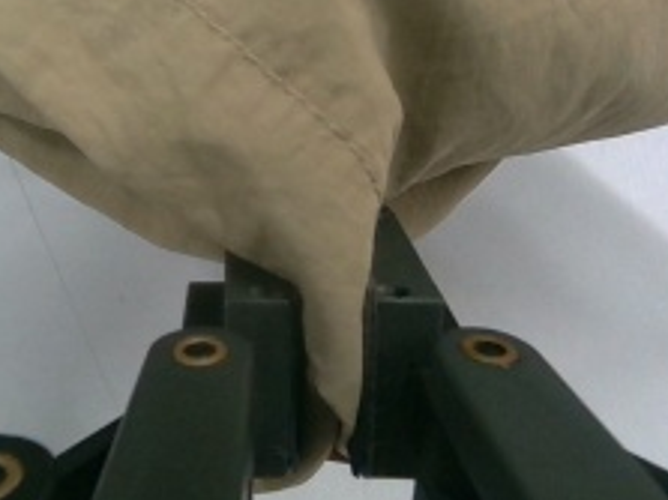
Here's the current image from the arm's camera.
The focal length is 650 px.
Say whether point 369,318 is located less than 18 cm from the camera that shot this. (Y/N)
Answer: Y
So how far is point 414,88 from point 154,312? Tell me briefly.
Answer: 15.0 cm
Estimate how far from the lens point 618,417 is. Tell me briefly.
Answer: It's 22.5 cm away.
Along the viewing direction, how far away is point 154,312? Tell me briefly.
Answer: It's roughly 21.8 cm from the lens.
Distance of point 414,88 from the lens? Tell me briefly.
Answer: Maybe 9.5 cm.
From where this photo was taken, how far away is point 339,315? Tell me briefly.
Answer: Maybe 8.3 cm.
